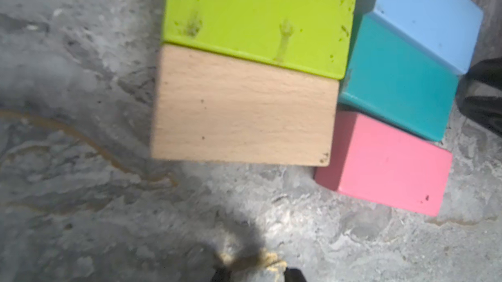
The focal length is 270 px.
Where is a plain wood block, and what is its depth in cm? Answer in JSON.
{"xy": [234, 109], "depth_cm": 8.3}
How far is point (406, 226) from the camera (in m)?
0.138
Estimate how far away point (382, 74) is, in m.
0.106
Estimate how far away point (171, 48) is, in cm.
7.3
